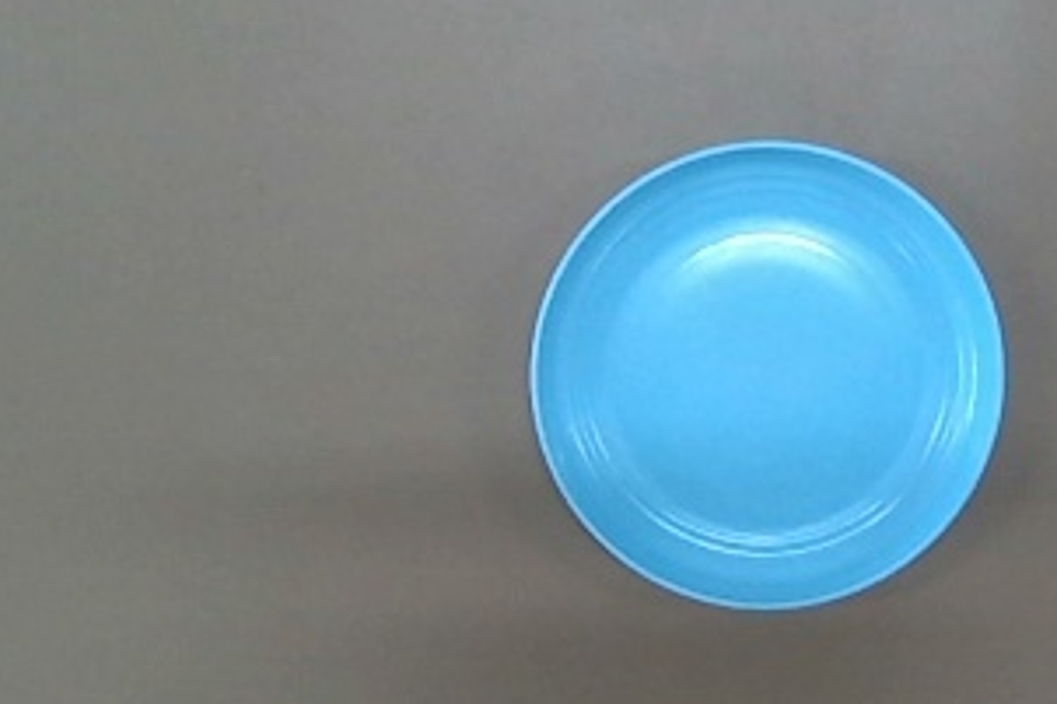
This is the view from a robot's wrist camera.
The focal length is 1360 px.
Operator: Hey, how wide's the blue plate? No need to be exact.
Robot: About 8 in.
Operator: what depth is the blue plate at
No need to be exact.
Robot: About 23 in.
